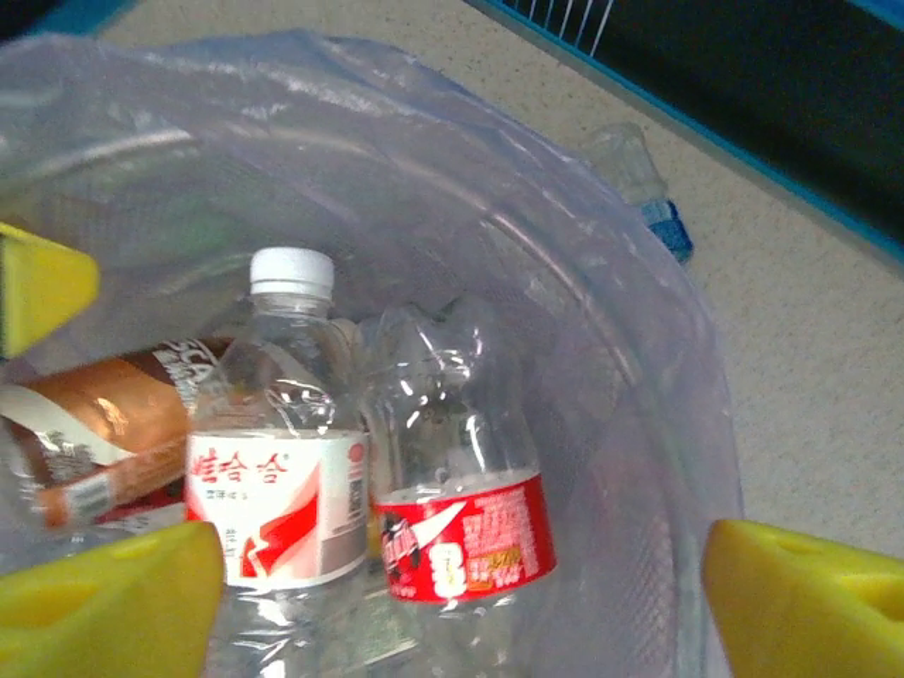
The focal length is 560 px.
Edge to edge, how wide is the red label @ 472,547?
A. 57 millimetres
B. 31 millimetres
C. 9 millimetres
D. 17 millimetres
B
